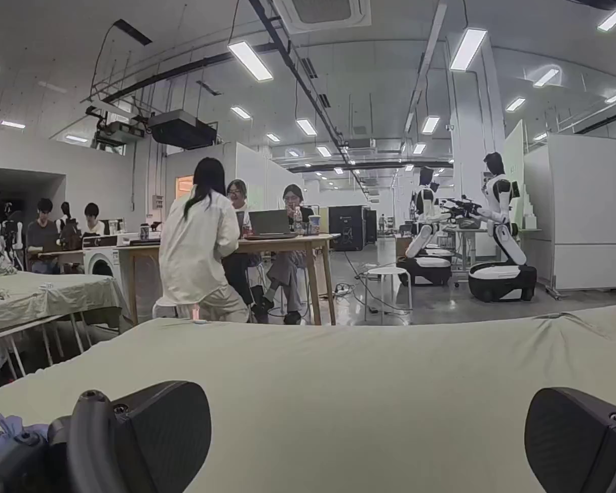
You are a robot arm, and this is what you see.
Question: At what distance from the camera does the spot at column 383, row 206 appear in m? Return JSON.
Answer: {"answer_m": 7.56}

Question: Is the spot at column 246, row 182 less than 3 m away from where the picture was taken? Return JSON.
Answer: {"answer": false}

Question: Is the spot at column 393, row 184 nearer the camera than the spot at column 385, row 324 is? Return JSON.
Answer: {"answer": false}

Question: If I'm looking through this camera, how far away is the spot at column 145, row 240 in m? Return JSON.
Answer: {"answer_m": 2.14}

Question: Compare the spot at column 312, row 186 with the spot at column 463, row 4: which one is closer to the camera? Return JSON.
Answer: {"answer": "spot at column 463, row 4"}

